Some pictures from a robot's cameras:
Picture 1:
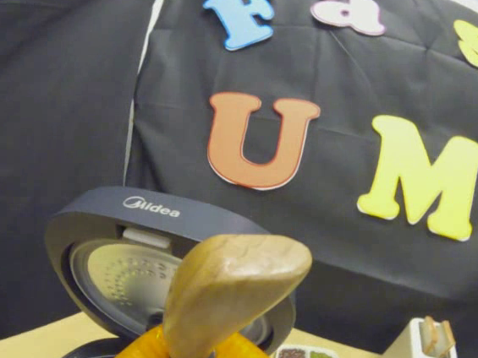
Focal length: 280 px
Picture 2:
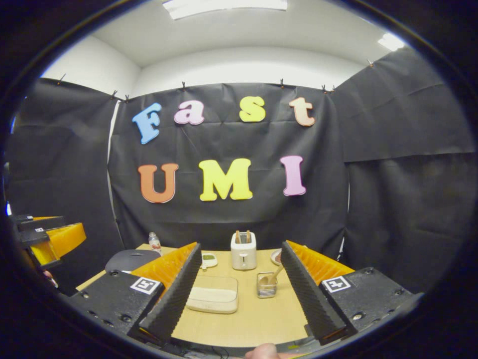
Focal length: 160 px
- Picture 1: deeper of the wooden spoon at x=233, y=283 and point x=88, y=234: point x=88, y=234
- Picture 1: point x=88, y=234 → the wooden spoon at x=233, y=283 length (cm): 11
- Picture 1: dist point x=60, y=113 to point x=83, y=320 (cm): 70
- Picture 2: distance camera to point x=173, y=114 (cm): 109
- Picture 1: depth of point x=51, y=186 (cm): 74
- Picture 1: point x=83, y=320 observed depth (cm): 44
